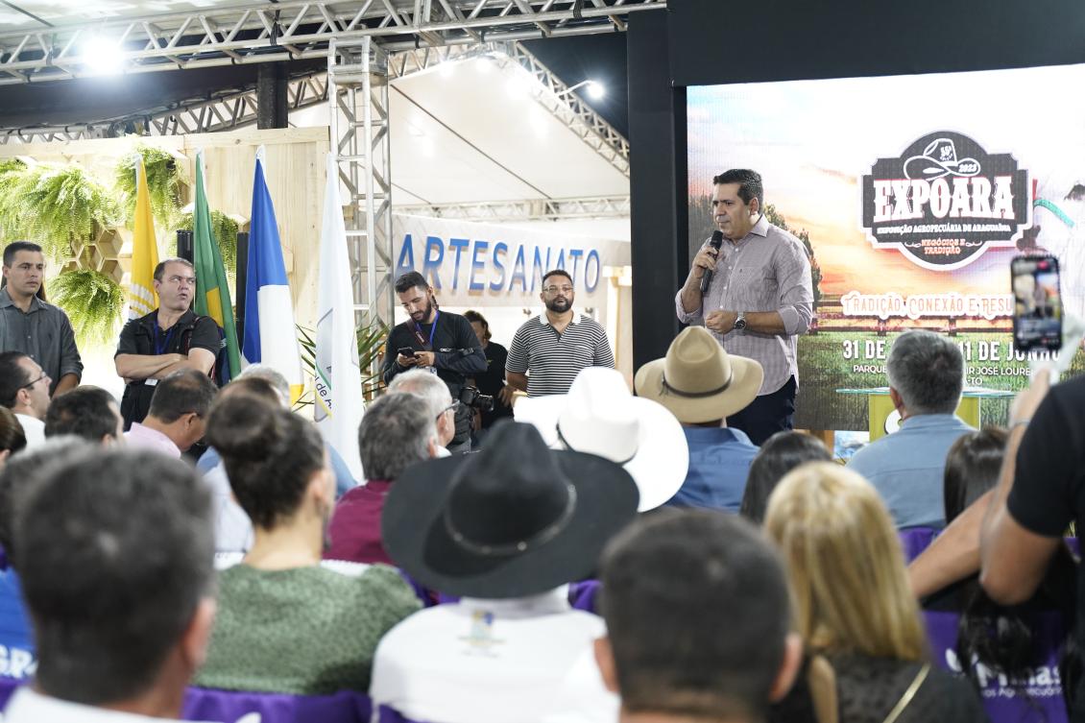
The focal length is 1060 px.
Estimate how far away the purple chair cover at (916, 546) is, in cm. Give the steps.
Edge pixels: (907, 562), (940, 529)
Actual size ~ 10.1 cm
Apparent size = sqrt((940 - 907)**2 + (562 - 529)**2) = 47 px
Distance from the camera = focal length * actual size / apparent size = 1060 * 10.1 / 47 = 227.8 cm
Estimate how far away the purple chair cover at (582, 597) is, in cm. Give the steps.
Edge pixels: (593, 579), (593, 614)
Actual size ~ 6.7 cm
Apparent size = 614 - 579 = 35 px
Distance from the camera = focal length * actual size / apparent size = 1060 * 6.7 / 35 = 202.9 cm
